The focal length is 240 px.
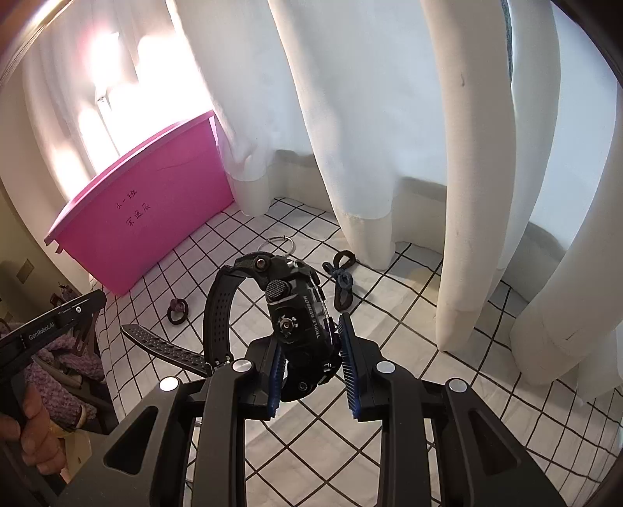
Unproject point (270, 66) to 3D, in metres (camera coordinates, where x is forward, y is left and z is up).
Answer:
(0.240, 0.059, 0.272)

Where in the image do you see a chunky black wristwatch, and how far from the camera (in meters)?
(296,308), 0.090 meters

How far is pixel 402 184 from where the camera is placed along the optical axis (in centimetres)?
23.9

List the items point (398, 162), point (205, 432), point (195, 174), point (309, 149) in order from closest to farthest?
point (205, 432) → point (398, 162) → point (309, 149) → point (195, 174)

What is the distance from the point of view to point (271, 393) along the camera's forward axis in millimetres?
70

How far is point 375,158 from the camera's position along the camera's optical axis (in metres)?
0.181

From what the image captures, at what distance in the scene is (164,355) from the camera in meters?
0.128

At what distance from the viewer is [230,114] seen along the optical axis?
0.262 meters

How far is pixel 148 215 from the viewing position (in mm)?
310

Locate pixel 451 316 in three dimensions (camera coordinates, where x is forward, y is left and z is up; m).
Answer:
(0.152, -0.101, -0.037)

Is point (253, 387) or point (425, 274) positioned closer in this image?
point (253, 387)

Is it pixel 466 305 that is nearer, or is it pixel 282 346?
pixel 282 346

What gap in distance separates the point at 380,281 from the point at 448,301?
109 mm

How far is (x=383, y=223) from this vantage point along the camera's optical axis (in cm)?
22.7

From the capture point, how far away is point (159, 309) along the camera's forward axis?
0.296m

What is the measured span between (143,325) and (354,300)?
29.9cm

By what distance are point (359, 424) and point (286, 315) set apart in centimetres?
14.4

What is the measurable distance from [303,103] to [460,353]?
0.871 ft
